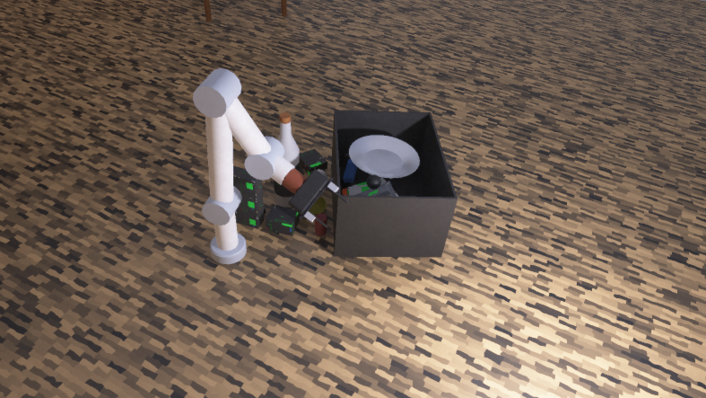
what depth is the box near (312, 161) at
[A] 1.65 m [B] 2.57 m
A
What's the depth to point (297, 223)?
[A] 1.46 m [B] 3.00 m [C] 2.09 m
A
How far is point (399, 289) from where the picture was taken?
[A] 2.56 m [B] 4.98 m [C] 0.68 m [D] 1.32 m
D
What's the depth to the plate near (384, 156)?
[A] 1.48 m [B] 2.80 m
A
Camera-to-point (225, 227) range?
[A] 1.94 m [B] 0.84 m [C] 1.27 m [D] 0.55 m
C
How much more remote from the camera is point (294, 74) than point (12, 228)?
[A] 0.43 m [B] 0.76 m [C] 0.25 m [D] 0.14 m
B
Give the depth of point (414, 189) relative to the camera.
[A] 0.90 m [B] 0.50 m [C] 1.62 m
C
